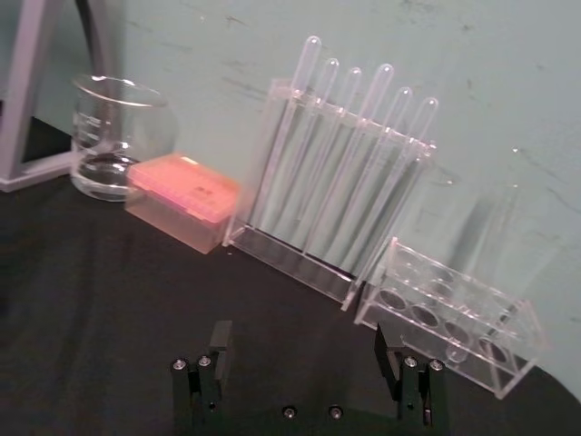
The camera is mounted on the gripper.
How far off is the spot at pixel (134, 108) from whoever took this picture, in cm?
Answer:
Approx. 35.9 cm.
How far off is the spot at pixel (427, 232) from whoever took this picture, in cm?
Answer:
Approx. 39.4 cm.
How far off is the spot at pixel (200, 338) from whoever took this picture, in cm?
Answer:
Approx. 28.8 cm.
